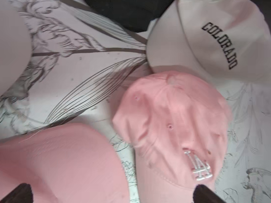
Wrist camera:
> Of the cream COLORADO cap at pixel <212, 39> and point <50, 111>, which has the smaller depth?
Point <50, 111>
> Say the depth of point <209, 202>.
9.0 cm
> If I'm looking through this camera, how far away is point <114, 79>?
24.8 cm
> How far does the camera sit from point <31, 7>?
19.9 cm
